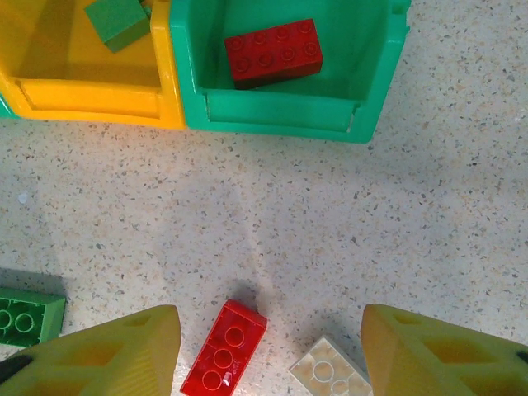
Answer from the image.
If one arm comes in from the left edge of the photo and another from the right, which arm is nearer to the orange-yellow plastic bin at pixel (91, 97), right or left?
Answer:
Left.
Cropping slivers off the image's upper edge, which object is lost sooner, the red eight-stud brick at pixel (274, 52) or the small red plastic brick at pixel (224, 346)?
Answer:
The red eight-stud brick.
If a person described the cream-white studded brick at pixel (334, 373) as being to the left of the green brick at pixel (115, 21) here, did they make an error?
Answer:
Yes.
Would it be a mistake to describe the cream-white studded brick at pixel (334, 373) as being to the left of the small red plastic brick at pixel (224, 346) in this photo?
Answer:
Yes.
